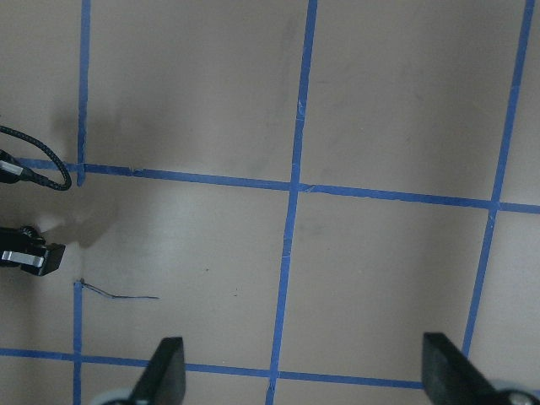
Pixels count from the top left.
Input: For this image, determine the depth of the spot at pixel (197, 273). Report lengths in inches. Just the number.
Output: 18.6
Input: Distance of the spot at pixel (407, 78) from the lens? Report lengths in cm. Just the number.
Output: 43.5
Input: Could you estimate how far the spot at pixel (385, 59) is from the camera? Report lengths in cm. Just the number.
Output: 43.1
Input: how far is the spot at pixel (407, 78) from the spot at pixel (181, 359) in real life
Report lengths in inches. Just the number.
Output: 15.6
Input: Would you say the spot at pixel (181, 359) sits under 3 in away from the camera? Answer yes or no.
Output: no
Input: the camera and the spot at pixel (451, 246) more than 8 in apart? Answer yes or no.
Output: yes
